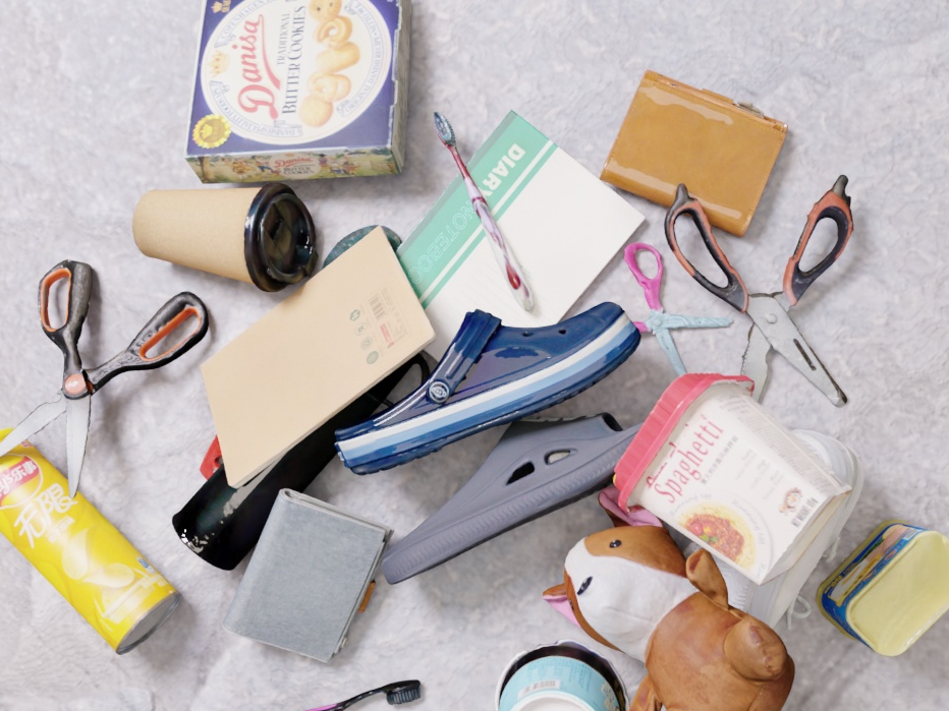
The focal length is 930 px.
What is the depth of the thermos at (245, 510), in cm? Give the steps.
Edges: (209, 564), (422, 353)
True size parallel to the image plane ~ 25.3 cm
Apparent size = sqrt((422 - 209)**2 + (564 - 353)**2) = 300 px
Depth = focal length * true size / apparent size = 930 * 25.3 / 300 = 78.4 cm
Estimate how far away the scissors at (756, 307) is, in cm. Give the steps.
Edges: (841, 175), (841, 406)
True size parallel to the image plane ~ 18.9 cm
Apparent size = 406 - 175 = 231 px
Depth = focal length * true size / apparent size = 930 * 18.9 / 231 = 76.1 cm
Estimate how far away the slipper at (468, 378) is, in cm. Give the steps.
Edges: (335, 441), (636, 326)
True size parallel to the image plane ~ 25.5 cm
Apparent size = sqrt((636 - 335)**2 + (441 - 326)**2) = 322 px
Depth = focal length * true size / apparent size = 930 * 25.5 / 322 = 73.6 cm
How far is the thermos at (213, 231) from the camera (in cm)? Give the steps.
Edges: (134, 241), (316, 230)
True size parallel to the image plane ~ 15.7 cm
Apparent size = sqrt((316 - 134)**2 + (241 - 230)**2) = 182 px
Depth = focal length * true size / apparent size = 930 * 15.7 / 182 = 80.2 cm
